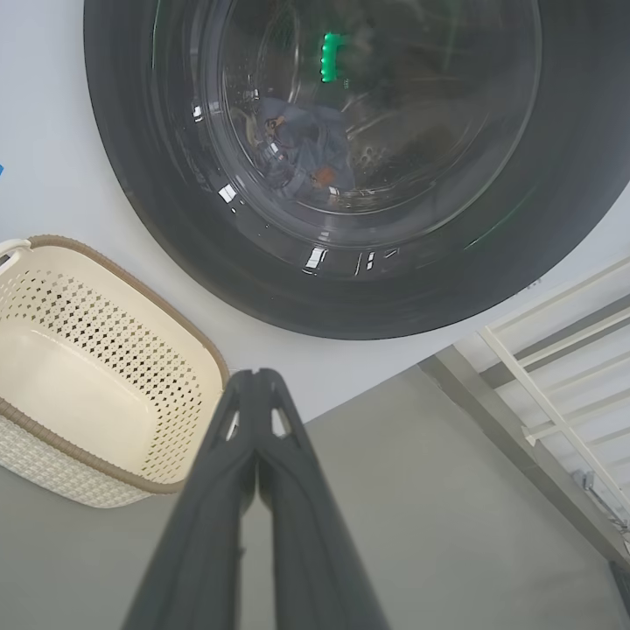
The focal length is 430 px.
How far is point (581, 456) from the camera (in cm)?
156.4
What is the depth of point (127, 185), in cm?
42.3
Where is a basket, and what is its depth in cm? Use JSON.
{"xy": [79, 381], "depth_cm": 54.9}
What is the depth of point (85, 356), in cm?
56.7
